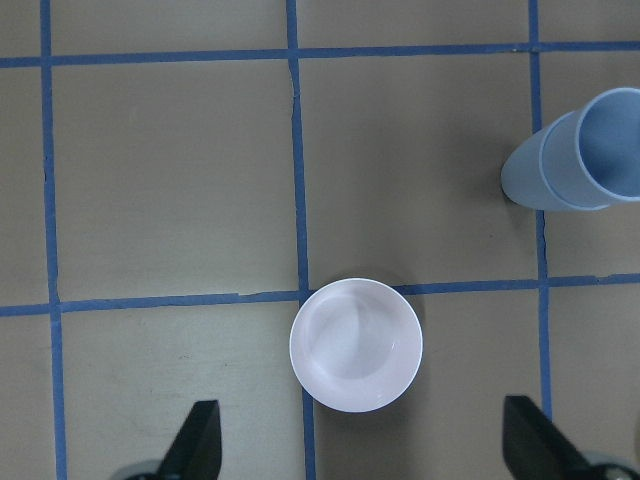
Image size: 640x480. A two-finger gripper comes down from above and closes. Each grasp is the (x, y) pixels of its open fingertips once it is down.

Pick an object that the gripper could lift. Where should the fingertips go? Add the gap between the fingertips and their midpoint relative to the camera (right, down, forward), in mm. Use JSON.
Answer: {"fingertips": [[299, 388], [341, 356]], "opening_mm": 50, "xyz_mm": [-7, 128, 446]}

